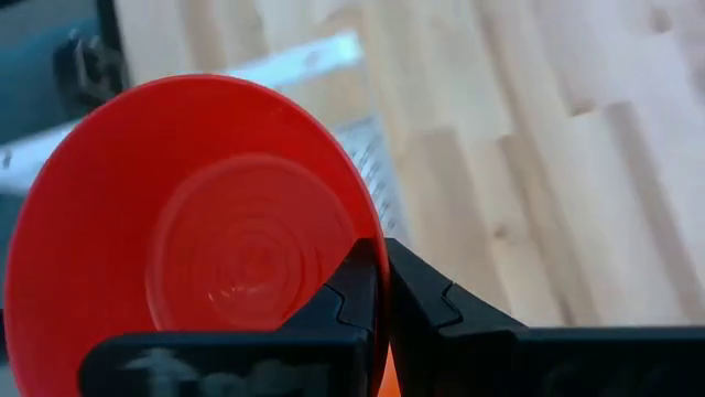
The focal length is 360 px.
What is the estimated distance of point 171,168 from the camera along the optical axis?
0.433 ft

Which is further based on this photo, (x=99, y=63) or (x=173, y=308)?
(x=99, y=63)

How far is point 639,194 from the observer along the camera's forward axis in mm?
263

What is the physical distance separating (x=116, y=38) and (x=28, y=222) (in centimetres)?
31.2

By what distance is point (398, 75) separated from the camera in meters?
0.299

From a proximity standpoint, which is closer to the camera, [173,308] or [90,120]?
[90,120]

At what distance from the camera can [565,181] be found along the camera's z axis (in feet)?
0.891

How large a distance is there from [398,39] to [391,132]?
0.081 metres

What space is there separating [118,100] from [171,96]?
0.61 inches

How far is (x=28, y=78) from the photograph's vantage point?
1.153ft

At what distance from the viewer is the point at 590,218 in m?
0.266

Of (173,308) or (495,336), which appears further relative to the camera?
(173,308)

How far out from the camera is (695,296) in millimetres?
251

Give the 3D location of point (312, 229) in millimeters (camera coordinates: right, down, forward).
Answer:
(-14, 12, 132)

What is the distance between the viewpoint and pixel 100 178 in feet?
0.397

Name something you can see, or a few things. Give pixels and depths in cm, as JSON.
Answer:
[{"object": "bowl", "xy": [194, 215], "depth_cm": 13.8}]

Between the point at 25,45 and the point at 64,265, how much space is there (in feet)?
1.228

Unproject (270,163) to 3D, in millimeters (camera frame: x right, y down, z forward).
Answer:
(-30, -12, 134)
